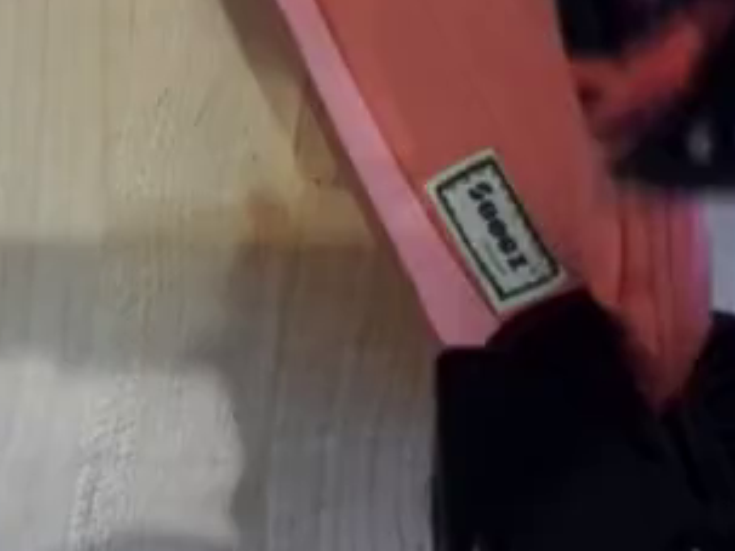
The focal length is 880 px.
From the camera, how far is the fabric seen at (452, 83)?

~19.1 cm

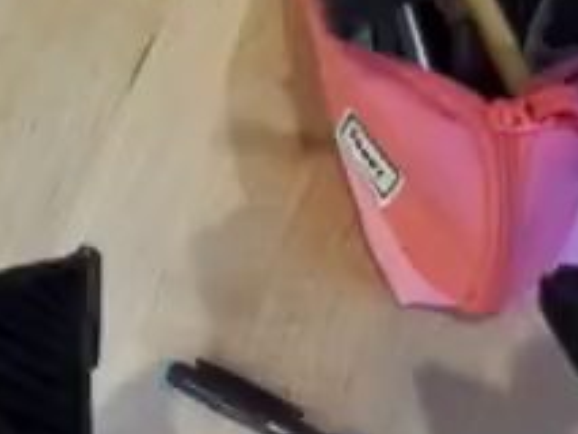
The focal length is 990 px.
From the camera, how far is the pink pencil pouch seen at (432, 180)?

~37.0 cm

